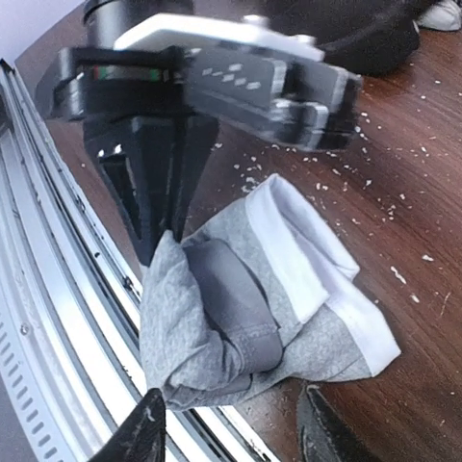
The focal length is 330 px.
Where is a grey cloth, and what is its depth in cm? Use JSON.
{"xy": [224, 336], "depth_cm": 14.5}
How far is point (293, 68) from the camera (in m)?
0.074
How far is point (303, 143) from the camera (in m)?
0.079
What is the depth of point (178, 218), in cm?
16.1
